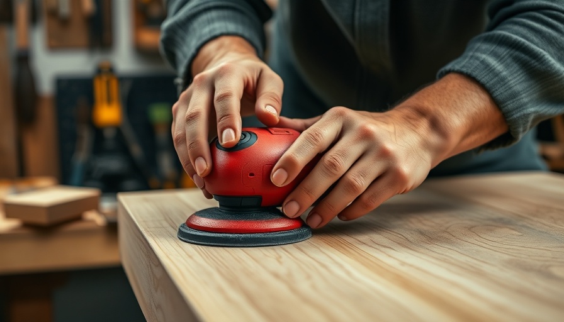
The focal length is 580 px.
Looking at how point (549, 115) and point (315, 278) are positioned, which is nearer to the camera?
point (315, 278)

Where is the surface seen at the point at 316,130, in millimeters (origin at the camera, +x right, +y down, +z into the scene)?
(43, -37, 704)

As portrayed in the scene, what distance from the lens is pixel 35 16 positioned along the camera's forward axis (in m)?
2.35

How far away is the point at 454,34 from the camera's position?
45.3 inches

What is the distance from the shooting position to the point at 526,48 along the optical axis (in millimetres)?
790

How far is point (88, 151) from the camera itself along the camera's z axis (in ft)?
7.45

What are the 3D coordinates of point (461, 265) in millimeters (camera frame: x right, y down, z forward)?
(182, 106, 587)

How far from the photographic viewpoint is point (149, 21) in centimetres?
249

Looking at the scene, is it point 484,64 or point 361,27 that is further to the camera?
point 361,27

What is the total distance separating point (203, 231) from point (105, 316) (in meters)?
1.29

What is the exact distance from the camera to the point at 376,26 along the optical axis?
1.06 meters

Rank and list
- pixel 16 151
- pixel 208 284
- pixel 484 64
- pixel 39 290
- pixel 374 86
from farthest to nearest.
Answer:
pixel 16 151 → pixel 39 290 → pixel 374 86 → pixel 484 64 → pixel 208 284

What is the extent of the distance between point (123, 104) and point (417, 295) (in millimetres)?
2085

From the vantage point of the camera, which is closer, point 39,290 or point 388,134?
point 388,134

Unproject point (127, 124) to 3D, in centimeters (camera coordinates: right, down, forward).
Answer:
(-64, -15, 239)

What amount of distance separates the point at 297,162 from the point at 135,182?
61.9 inches

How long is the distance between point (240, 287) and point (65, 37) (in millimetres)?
2155

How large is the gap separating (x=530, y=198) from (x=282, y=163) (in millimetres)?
542

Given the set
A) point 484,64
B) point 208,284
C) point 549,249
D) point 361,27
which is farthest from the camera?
point 361,27

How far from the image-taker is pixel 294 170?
689 mm

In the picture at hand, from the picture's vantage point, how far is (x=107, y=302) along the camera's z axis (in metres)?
1.89

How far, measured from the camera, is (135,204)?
95 cm

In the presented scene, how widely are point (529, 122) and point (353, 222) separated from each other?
0.29 m
